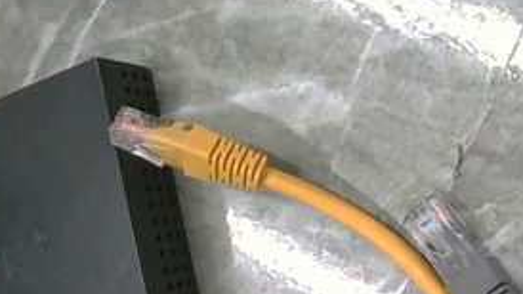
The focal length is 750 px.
Could a hand that only just wraps around the black switch box at (0, 270) manage to wrap around the yellow plug at (199, 151)?
(1) yes
(2) no
1
For a close-range photo scan at the same distance, which of the black switch box at (0, 270) or the yellow plug at (199, 151) would take fewer shots to cover completely?
(1) the black switch box
(2) the yellow plug
2
